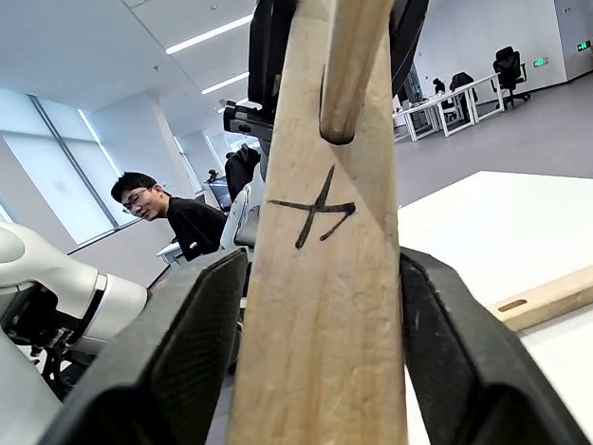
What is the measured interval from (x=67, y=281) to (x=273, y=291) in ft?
1.006

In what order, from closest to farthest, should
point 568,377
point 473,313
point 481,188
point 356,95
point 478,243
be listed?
point 473,313
point 356,95
point 568,377
point 478,243
point 481,188

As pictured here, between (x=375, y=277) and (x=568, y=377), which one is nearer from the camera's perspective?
(x=375, y=277)

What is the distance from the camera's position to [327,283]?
7.8 cm

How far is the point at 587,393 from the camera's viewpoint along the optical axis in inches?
8.01

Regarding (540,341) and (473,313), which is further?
(540,341)

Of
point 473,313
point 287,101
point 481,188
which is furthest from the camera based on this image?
point 481,188

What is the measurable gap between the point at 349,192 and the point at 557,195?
1.964 ft

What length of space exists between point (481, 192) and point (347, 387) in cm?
70.7

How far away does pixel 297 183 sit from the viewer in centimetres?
9.0

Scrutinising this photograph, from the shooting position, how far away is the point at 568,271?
327mm

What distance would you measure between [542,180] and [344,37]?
2.261 feet

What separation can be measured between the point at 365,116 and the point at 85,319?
1.096 ft

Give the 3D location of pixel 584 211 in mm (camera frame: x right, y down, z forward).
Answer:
(438, -18, 415)

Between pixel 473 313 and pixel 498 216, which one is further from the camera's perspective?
pixel 498 216

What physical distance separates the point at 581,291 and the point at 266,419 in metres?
0.362

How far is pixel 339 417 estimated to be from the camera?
0.219 ft

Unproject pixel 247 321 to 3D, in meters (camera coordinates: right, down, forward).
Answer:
(-0.013, 0.026, 0.075)

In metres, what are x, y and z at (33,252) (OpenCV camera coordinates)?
(-0.241, 0.028, 0.275)

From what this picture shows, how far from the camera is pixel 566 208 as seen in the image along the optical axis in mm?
441

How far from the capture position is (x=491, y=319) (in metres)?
0.058

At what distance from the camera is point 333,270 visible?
0.080 meters

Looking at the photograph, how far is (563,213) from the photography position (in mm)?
435
